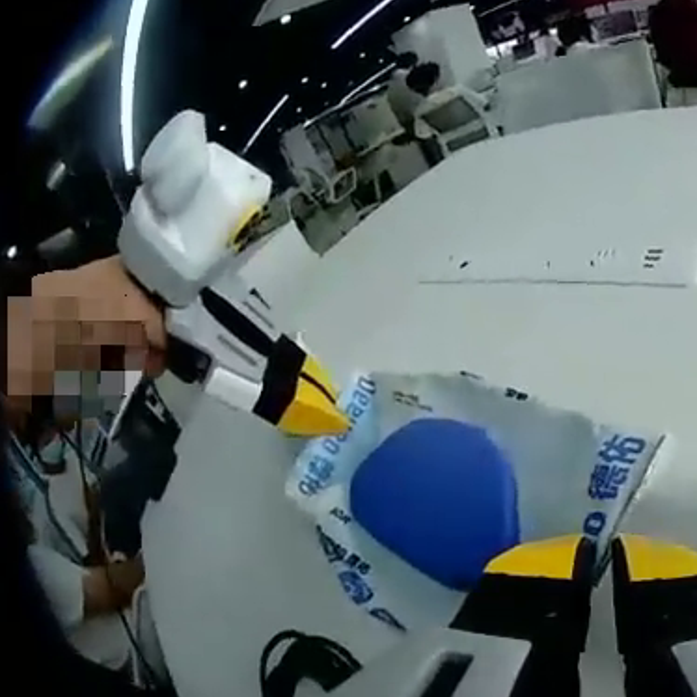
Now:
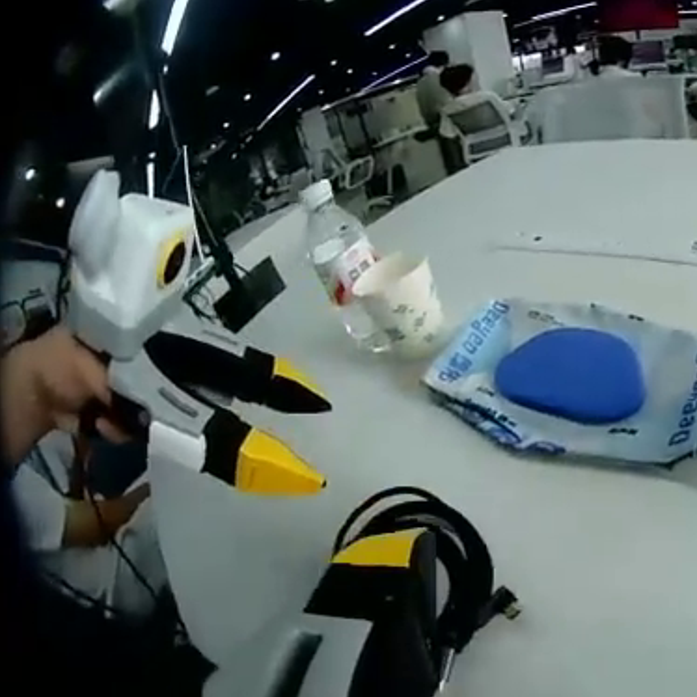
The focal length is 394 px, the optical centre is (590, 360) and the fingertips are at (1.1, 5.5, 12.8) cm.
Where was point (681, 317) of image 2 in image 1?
[610, 380]
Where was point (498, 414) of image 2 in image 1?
[348, 554]
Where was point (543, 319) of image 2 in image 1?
[408, 402]
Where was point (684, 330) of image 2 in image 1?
[585, 417]
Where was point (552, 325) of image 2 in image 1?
[418, 411]
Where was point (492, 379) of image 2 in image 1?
[348, 497]
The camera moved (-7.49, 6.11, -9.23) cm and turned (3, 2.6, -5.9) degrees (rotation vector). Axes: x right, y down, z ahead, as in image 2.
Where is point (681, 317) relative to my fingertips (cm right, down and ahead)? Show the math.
Same point in image 1: (610, 380)
Lens distortion: small
With the camera's turn undone = (610, 380) rotated by (-3, -2.6, 5.9) degrees = (589, 402)
Shift in x = 589 − 681 = -92 px
Pixels from centre = 589 − 590 = -1 px
Depth = (focal length × move right − pixels from centre × move ahead) ÷ shift = (394 × (-7.49) − (-1) × (-9.23)) ÷ (-92) = (-2951.06 − 9.23) ÷ (-92) = -2960.29 ÷ (-92) = 32.2 cm
Right of the camera ≈ 7.6 cm
Down from the camera ≈ -3.6 cm
From the fingertips = (right, down, depth) − fingertips = (7.6, -3.6, 32.2) − (1.1, 5.5, 12.8) = (6.5, -9.1, 19.4) cm
Between the fingers? no
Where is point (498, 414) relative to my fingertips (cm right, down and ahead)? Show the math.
Same point in image 1: (348, 554)
Lens distortion: too large to triangulate
Depth ≈ 26.4 cm
Right of the camera ≈ -6.3 cm
Down from the camera ≈ 3.7 cm
From the fingertips = (right, down, depth) − fingertips = (-6.3, 3.7, 26.4) − (1.1, 5.5, 12.8) = (-7.4, -1.8, 13.6) cm
Between the fingers? no
